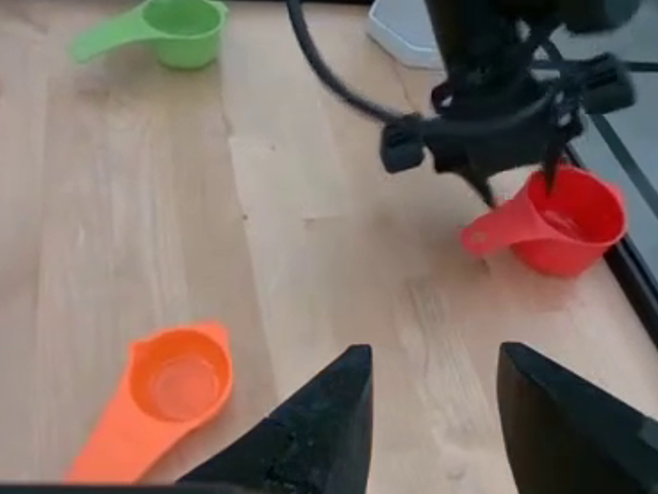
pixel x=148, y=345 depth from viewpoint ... 350 mm
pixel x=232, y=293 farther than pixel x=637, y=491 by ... 355 mm
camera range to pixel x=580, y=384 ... 82 mm
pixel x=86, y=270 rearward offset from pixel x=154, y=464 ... 73 mm
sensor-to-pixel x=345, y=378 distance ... 87 mm
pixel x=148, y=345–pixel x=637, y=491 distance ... 327 mm
